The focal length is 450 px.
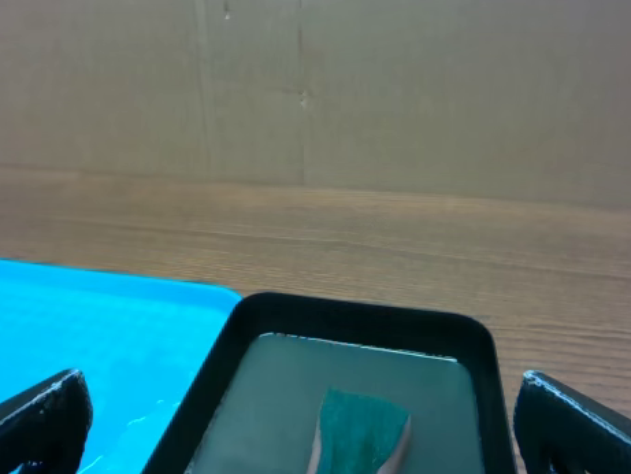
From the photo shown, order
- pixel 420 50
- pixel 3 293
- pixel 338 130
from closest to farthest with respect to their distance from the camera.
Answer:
pixel 3 293, pixel 420 50, pixel 338 130

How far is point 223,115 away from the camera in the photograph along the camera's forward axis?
0.620m

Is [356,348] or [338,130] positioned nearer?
[356,348]

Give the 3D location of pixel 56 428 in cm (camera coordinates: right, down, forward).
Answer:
(-4.9, 3.6, 8.2)

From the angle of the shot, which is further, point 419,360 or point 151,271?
point 151,271

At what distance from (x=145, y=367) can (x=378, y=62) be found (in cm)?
43.7

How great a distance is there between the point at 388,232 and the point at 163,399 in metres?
0.320

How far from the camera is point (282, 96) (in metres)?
0.594

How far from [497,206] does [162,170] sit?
0.487 meters

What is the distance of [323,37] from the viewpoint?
0.550 m

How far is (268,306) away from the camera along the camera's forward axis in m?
0.365

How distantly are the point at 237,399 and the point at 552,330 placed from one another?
26.3 centimetres

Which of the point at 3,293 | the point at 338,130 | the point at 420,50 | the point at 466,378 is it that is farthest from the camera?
the point at 338,130

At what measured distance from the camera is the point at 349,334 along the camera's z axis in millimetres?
361

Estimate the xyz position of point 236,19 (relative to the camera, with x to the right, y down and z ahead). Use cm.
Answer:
(-10.1, -27.7, 55.8)

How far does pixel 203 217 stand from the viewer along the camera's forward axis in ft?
1.918

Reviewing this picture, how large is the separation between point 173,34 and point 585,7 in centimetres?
49.4

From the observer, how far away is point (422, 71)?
0.550 meters

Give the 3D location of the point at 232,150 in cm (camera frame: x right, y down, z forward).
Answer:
(-12.2, -12.7, 64.2)

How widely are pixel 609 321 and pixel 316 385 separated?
25.8cm

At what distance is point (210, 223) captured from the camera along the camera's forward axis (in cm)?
56.8

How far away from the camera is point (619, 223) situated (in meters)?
0.541

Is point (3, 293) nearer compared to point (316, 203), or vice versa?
point (3, 293)
